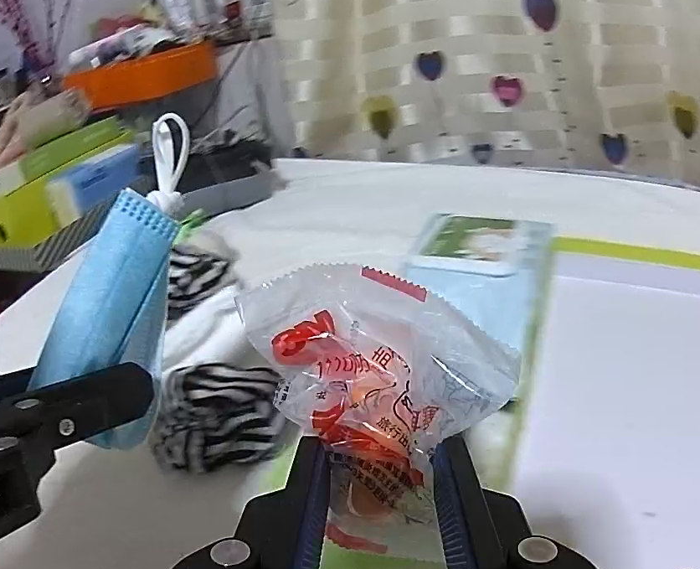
[INFO] nearer to lens (the surface at 518,78 / the surface at 190,499): The surface at 190,499.
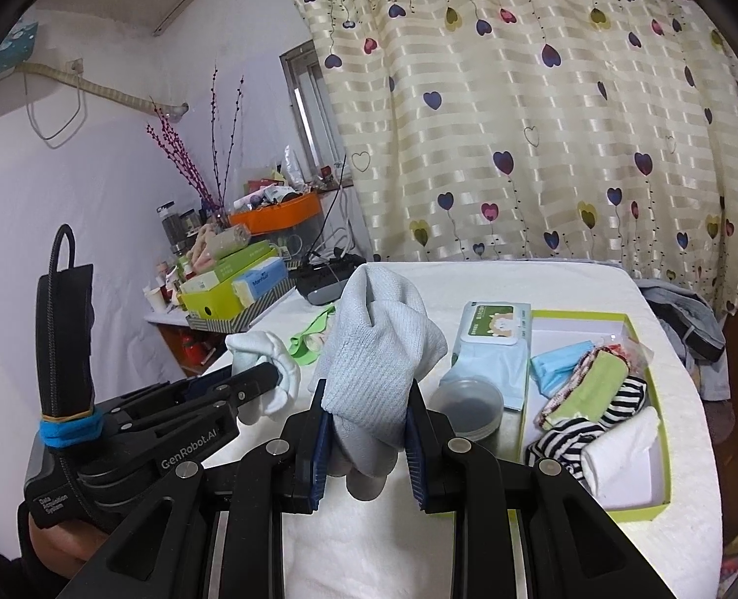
[INFO] nearer to lens (the surface at 368,521 / the surface at 243,261): The surface at 368,521.
